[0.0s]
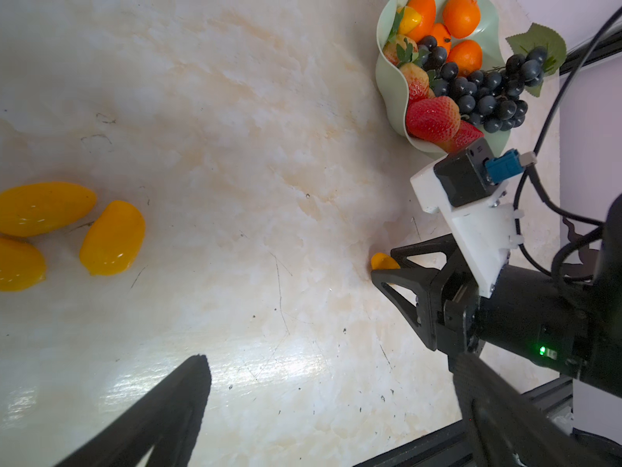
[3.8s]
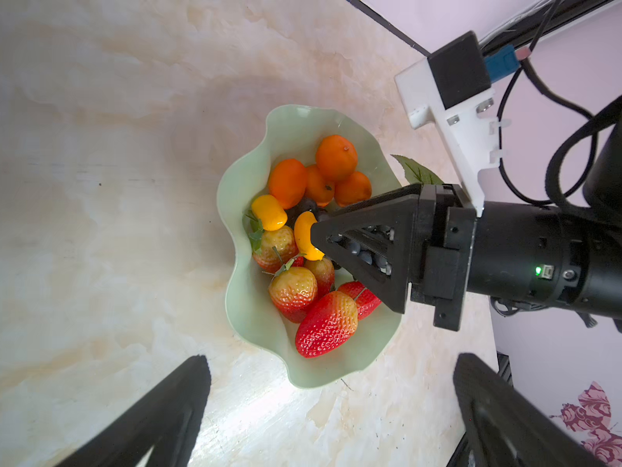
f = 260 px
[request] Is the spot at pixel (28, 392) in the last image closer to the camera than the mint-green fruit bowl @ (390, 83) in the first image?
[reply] Yes
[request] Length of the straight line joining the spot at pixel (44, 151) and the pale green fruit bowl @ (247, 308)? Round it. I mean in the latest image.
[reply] 15 centimetres
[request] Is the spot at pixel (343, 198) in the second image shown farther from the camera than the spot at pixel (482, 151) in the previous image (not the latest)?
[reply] Yes
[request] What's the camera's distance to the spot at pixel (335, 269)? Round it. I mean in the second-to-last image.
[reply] 25 centimetres
